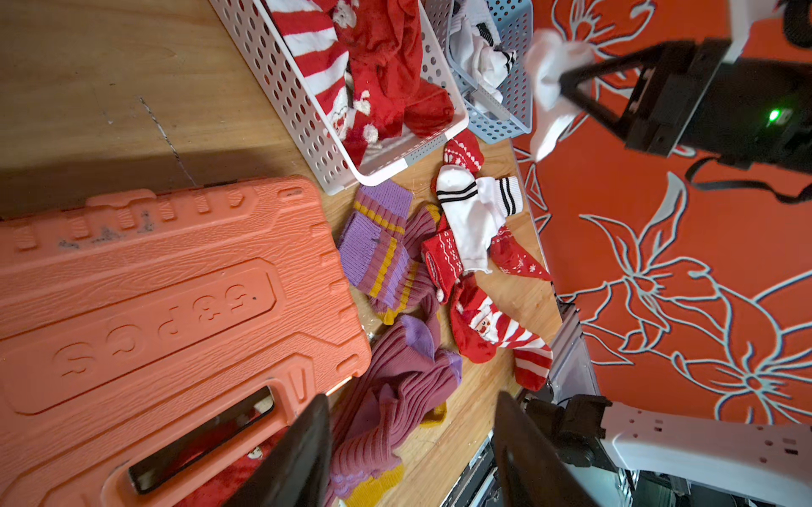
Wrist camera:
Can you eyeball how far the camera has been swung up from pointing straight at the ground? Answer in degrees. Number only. 39
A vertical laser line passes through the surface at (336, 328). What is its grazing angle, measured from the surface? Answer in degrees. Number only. 89
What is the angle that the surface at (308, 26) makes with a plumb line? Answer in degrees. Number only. 65
